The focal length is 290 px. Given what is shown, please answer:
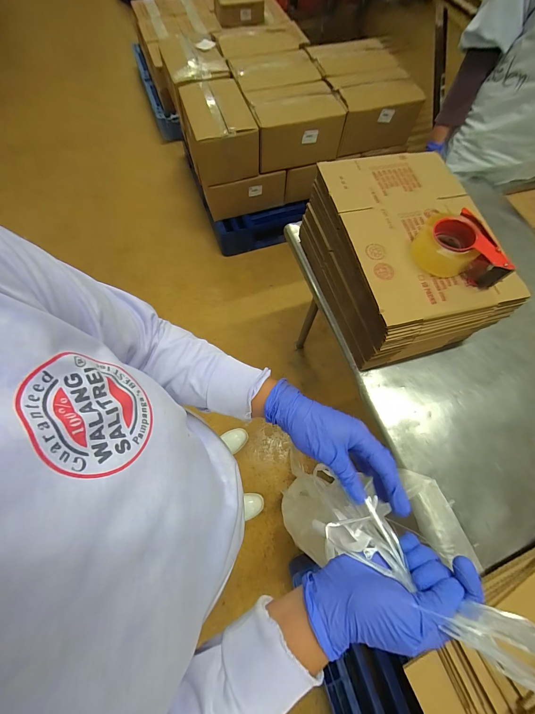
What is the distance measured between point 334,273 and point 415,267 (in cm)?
18.0

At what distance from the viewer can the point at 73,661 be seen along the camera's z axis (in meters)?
0.13

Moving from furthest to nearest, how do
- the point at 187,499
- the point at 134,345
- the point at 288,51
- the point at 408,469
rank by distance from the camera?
the point at 288,51 → the point at 408,469 → the point at 134,345 → the point at 187,499

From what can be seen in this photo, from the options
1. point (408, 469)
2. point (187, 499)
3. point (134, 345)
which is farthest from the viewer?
point (408, 469)

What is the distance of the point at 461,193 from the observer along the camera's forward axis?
646mm

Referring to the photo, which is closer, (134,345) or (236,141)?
(134,345)

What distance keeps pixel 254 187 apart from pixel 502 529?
62.08 inches

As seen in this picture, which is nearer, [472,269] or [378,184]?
[472,269]

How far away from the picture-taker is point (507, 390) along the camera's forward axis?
0.68 meters

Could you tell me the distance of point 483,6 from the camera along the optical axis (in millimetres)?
786

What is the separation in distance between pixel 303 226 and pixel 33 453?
30.43 inches

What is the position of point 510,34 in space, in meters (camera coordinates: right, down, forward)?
(0.628, -0.833, 0.743)

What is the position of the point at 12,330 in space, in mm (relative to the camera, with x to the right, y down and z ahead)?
(-138, -14, 156)

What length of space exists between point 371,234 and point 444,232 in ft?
0.43

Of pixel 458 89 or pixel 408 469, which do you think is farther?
pixel 458 89

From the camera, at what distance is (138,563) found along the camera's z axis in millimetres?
173

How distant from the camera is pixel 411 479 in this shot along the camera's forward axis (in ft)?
1.92

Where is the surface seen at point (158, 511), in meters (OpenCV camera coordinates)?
(-0.074, 0.105, 0.196)

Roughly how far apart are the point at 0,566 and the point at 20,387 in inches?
3.23

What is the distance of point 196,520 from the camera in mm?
234

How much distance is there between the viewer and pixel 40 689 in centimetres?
12.2

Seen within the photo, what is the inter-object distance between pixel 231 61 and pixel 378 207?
4.894 feet

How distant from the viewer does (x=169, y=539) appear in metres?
0.20
